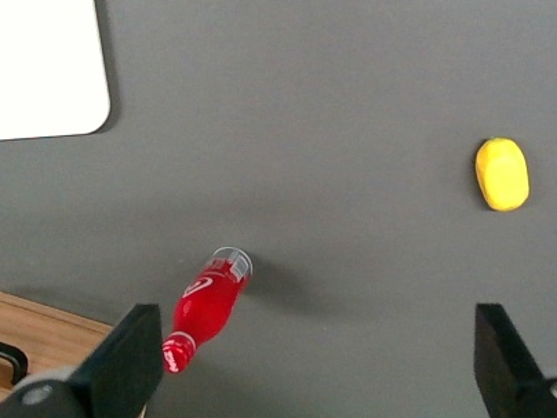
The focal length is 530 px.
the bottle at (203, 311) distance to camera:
52 centimeters
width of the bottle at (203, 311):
5 centimeters
